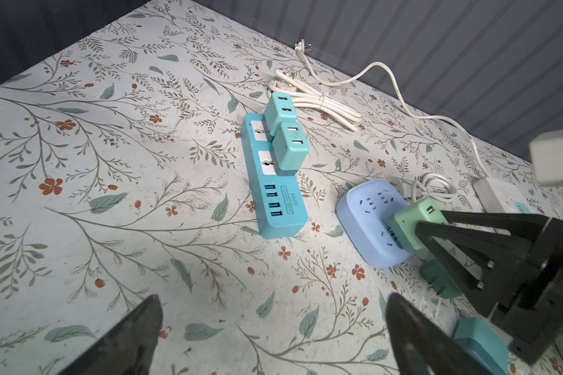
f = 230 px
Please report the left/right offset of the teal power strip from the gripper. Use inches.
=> Right: 0.4 inches
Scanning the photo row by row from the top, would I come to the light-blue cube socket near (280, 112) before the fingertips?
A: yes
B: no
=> A
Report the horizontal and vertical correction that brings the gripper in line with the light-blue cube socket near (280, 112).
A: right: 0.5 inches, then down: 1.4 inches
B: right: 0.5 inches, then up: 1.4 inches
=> B
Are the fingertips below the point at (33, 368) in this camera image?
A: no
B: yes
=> A
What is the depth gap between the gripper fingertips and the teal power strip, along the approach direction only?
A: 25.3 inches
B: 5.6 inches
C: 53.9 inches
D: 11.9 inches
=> B
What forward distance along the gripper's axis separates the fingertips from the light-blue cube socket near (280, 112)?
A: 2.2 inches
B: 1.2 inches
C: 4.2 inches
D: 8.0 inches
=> D
